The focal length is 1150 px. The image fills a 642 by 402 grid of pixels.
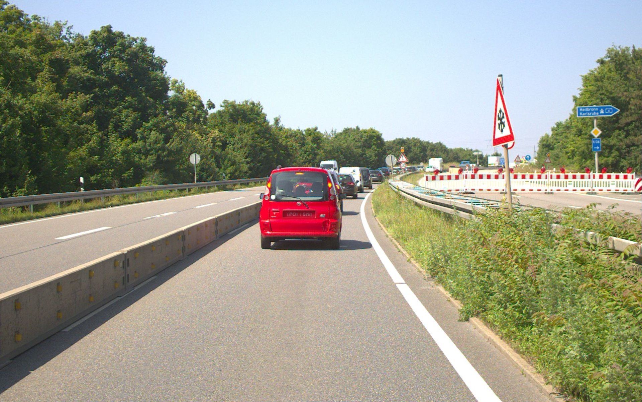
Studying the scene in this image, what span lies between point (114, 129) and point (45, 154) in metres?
10.3

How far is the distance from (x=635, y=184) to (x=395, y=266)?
43.3 m

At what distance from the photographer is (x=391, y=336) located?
10785mm

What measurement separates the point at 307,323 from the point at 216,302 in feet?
6.89

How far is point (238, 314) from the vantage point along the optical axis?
12524mm

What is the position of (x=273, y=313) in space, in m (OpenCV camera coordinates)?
(-0.50, 1.26, 12.48)

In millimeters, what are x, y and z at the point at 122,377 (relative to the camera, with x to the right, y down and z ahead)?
(-1466, 1334, 8566)

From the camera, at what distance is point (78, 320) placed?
11.3 m

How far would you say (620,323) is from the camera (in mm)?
6485

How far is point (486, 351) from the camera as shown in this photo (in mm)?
9870

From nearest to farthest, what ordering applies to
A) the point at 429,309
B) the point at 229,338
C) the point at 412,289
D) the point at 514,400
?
the point at 514,400 → the point at 229,338 → the point at 429,309 → the point at 412,289

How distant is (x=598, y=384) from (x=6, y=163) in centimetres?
4300

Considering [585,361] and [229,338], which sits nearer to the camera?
[585,361]

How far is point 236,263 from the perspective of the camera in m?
19.1

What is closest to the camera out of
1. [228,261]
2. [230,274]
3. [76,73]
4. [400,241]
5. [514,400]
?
[514,400]

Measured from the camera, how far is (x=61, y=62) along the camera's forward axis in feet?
225

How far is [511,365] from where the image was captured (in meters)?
9.13

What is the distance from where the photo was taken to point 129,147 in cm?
7949

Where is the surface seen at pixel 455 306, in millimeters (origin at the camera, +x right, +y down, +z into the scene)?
(1573, 1248, 13226)

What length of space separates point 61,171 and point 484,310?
157ft

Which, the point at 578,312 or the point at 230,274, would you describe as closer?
the point at 578,312

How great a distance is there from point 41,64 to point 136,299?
57751 millimetres

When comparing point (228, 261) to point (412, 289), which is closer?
point (412, 289)
